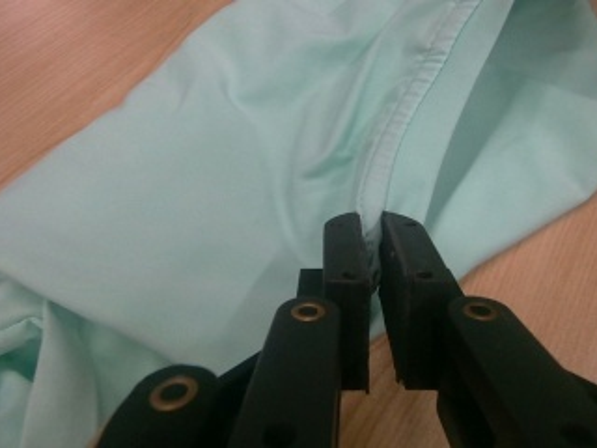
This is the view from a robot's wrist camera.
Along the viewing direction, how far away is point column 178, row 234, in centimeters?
12.1 cm or so.
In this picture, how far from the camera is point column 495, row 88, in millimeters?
Depth: 149 mm.
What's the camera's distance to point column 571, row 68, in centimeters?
15.5 cm, roughly.
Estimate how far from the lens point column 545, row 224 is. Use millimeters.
Close to 130 mm.
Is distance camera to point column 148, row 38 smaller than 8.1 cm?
No.
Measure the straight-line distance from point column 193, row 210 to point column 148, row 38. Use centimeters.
Roughly 10.4 cm.
